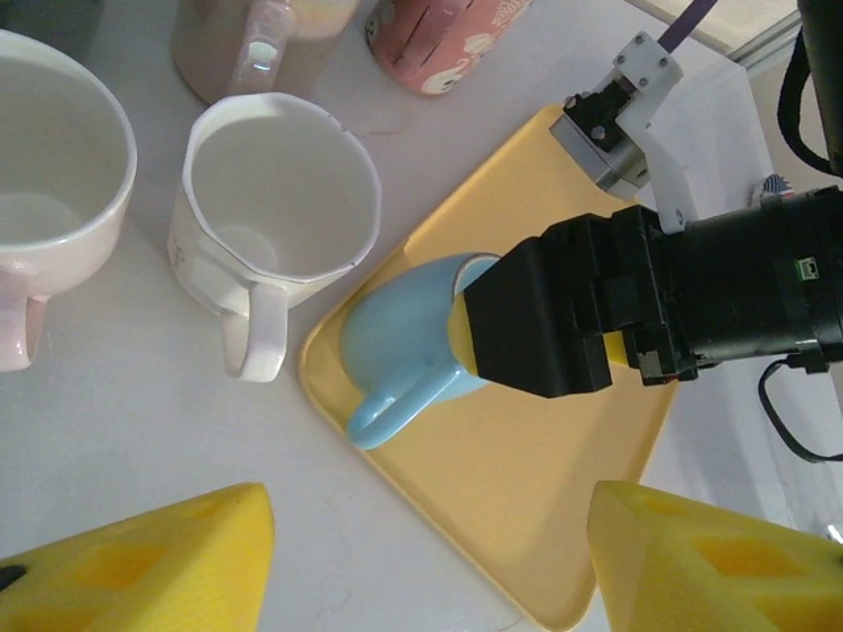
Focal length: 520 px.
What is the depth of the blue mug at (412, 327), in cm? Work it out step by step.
True size ≈ 7.7 cm
Endpoints: (386, 283), (453, 397)
Size in pixels = √((453 − 386)² + (397 − 283)²) = 132 px
Distance = focal length × true size ÷ size in pixels = 520 × 7.7 ÷ 132 = 30.3 cm
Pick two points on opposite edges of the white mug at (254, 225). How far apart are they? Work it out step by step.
True size ≈ 7.0 cm
Endpoints: (182, 171), (332, 283)
Size in pixels = √((332 − 182)² + (283 − 171)²) = 187 px
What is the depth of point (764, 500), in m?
0.52
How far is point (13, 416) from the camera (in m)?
0.23
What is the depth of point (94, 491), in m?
0.24
